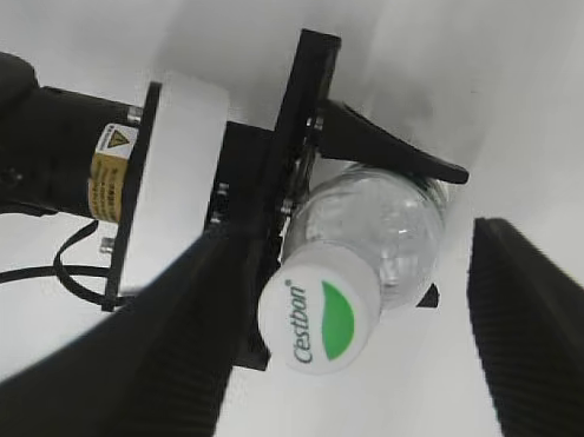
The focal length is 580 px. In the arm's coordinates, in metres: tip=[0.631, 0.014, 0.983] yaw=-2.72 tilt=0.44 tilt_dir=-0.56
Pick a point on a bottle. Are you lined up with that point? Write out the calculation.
Bottle: at (379, 223)
Going straight down, the gripper lands at: (427, 183)
Offset right in the picture ≈ -0.013 m
Offset up in the picture ≈ -0.010 m
Picture right, in the arm's axes = (cos(yaw), sin(yaw)) = (cos(-2.72), sin(-2.72)) = (-0.912, -0.409)
Picture up, in the arm's axes = (-sin(yaw), cos(yaw)) = (0.409, -0.912)
Move = offset right · picture right + offset up · picture up = -0.013 · (-0.912, -0.409) + (-0.010) · (0.409, -0.912) = (0.008, 0.014) m
Target = tip + move = (0.631, 0.014) + (0.008, 0.014) = (0.639, 0.028) m
Length of the move = √(0.008² + 0.014²) = 0.016 m
Lined up (within 0.02 m)? 0.016 < 0.02, so yes
